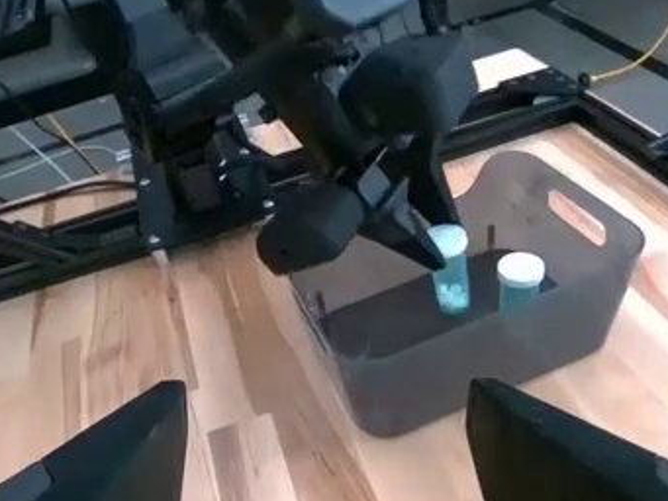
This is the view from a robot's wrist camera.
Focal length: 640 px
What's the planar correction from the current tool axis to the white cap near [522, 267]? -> 13.5 cm to the right / 6.2 cm down
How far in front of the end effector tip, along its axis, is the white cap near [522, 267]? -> 26.6 cm
